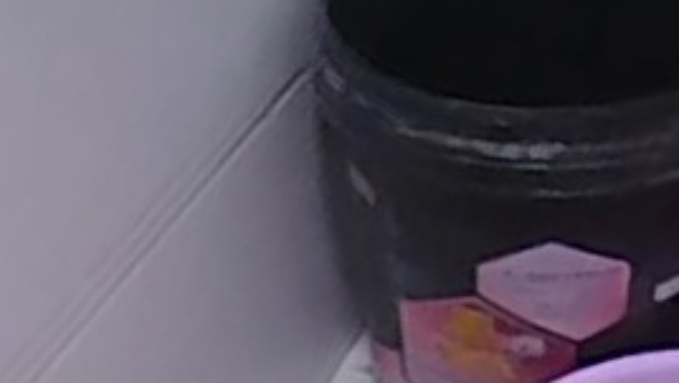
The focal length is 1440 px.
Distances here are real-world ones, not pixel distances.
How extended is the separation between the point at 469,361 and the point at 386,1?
0.272 metres

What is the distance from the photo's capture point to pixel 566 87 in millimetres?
1057

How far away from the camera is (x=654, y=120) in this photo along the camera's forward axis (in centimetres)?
85.8

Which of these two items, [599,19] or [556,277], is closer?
[556,277]

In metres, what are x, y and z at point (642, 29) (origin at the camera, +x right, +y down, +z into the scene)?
(0.217, -0.116, 1.032)

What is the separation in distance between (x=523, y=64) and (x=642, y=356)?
0.767 ft

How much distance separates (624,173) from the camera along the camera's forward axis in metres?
0.871

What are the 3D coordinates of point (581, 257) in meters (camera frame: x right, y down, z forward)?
(0.155, 0.042, 0.924)

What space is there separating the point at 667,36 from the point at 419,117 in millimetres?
245

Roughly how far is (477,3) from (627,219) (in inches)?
9.26

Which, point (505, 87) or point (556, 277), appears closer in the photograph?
point (556, 277)

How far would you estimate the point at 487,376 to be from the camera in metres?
1.019

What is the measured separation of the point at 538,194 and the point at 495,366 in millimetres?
180

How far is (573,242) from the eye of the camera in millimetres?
913

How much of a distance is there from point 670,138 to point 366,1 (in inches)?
11.53

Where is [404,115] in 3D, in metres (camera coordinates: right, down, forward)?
(0.040, -0.047, 0.885)

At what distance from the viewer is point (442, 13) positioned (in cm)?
106.3

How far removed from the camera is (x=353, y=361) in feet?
4.056

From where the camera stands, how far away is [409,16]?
3.507 ft

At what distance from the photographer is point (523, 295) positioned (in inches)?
37.69

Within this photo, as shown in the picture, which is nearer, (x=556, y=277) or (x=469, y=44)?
(x=556, y=277)
